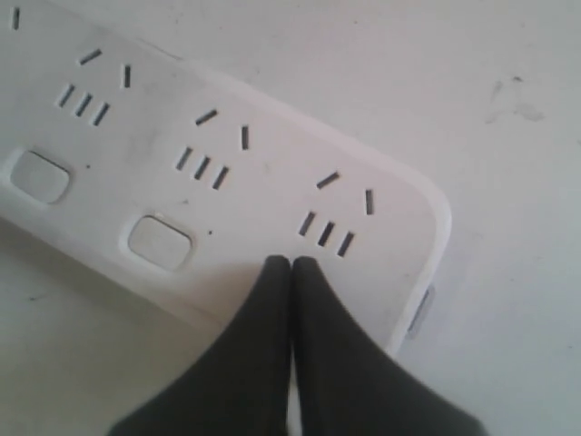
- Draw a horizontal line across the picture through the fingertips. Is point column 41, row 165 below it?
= no
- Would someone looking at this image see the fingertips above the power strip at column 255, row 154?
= no
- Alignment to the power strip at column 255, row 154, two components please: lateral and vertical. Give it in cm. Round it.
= 1 left and 4 up
